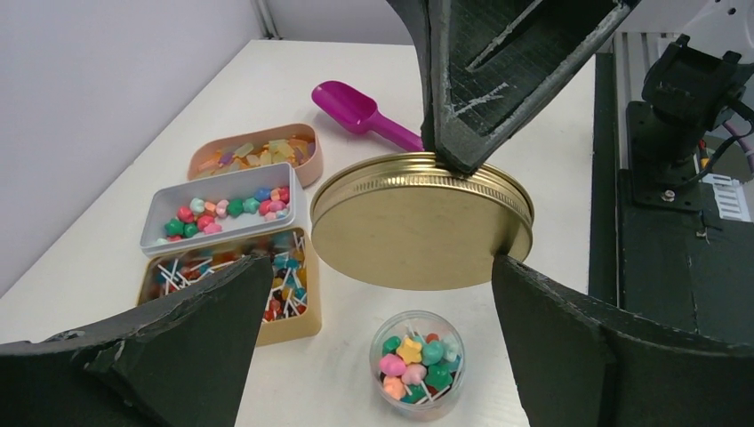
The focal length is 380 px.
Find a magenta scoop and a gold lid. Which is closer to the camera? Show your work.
Magenta scoop: pixel (341, 101), depth ≈ 58.6 cm
Gold lid: pixel (414, 222), depth ≈ 12.6 cm
Depths: 12.6 < 58.6
Closer: gold lid
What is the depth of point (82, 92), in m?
0.547
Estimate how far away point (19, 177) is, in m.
0.492
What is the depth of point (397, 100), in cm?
64.5
